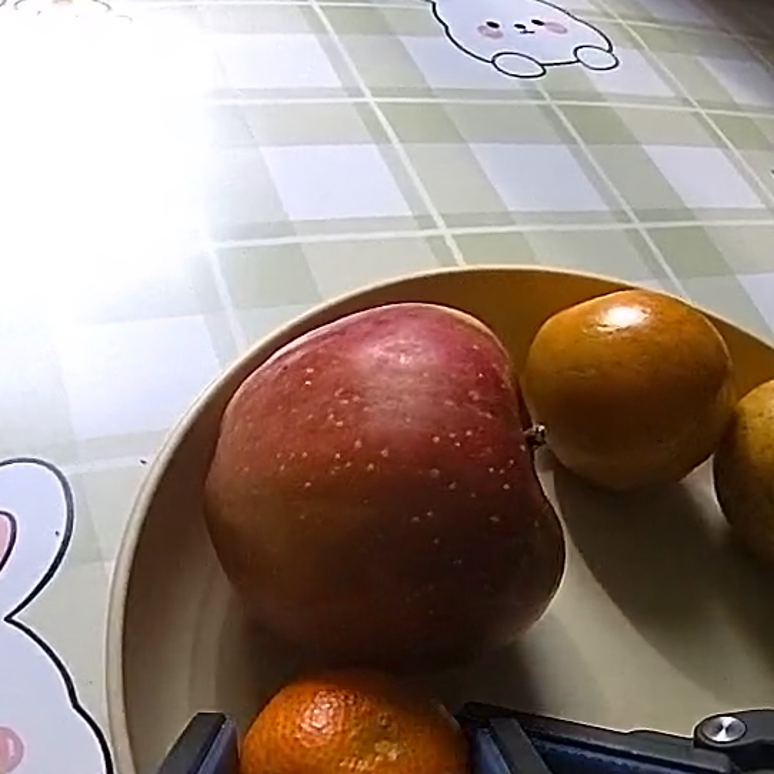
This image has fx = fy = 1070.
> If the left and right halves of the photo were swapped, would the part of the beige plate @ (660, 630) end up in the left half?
Yes.
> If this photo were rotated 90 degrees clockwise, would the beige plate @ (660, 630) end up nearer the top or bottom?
Bottom.
